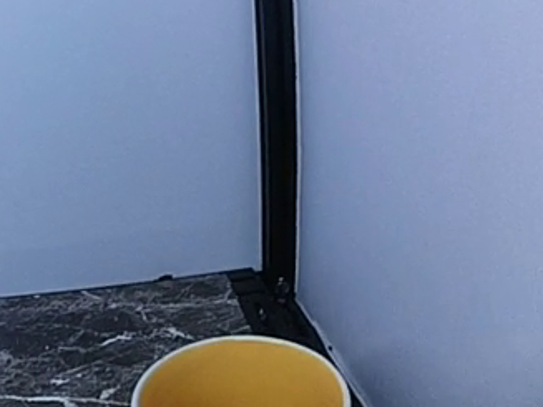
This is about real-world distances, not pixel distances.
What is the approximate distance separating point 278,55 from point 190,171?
145 millimetres

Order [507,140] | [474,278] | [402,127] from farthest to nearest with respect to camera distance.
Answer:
[402,127], [474,278], [507,140]

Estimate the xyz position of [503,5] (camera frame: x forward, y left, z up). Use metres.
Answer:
(0.244, -0.112, 0.090)

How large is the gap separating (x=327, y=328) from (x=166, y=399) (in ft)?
0.998

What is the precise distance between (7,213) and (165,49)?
225 millimetres

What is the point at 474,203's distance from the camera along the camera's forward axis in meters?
0.294

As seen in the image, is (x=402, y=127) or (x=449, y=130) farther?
(x=402, y=127)

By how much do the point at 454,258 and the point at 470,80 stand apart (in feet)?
0.328

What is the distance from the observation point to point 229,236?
60.1 centimetres

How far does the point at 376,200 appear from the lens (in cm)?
41.2

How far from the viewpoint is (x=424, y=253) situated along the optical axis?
0.351 meters

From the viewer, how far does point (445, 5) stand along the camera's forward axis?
0.289 m

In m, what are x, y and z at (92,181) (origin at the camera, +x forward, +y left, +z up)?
(0.536, 0.175, 0.021)

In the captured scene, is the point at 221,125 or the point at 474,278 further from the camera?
the point at 221,125

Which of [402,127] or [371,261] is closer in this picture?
[402,127]

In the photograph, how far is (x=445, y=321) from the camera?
330 mm

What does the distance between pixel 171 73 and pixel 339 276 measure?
0.802 feet

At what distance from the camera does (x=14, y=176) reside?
1.672 ft

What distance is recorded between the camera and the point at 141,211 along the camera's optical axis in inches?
22.12

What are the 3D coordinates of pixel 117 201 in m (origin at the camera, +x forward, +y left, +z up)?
(0.550, 0.153, 0.001)

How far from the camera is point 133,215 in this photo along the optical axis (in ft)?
1.837

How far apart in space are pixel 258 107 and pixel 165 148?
0.102m

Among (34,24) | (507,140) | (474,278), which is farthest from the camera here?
(34,24)
